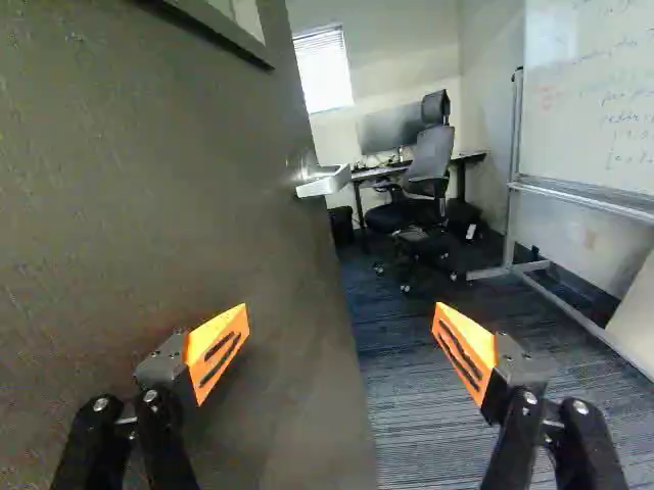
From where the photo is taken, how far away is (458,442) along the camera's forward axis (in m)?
0.854

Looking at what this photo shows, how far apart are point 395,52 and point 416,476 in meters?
3.082

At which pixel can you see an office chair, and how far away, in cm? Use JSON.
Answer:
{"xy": [429, 164], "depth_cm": 172.3}

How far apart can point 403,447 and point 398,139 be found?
8.249 ft

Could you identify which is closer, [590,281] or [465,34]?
[590,281]

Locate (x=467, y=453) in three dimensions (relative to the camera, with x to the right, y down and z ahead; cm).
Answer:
(45.2, 68.4, 81.8)

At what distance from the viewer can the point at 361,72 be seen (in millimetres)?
2359

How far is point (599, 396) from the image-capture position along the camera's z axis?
0.873 meters

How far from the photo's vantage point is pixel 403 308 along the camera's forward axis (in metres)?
1.570

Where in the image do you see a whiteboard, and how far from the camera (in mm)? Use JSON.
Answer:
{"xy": [593, 91], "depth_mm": 849}

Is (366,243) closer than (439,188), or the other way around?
(439,188)

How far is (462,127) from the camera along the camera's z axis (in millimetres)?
2469

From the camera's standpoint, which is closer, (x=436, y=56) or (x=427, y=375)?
(x=427, y=375)

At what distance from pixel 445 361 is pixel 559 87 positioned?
1.306 meters

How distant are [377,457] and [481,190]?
2.346 m

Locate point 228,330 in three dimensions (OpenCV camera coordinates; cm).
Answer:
(-7.0, 4.9, 15.8)

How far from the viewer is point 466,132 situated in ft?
7.893

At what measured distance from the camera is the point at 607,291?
4.004ft

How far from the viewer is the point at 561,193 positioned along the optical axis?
1.025m
